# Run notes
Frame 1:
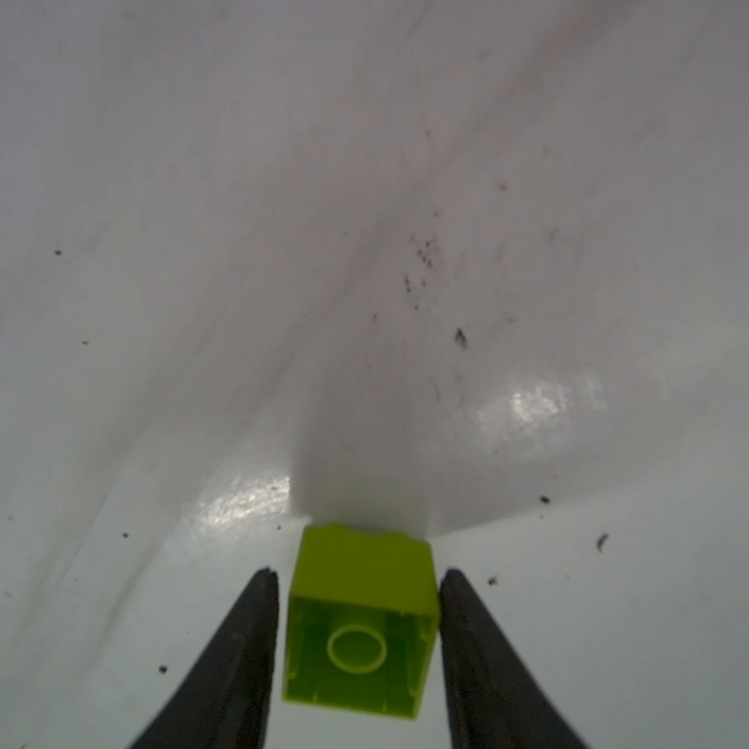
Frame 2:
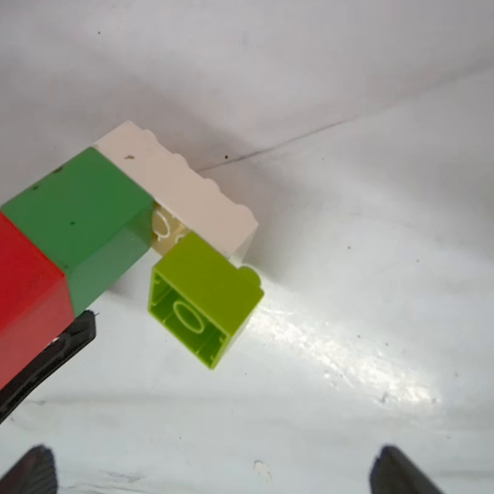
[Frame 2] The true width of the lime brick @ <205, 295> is 3.2 centimeters.
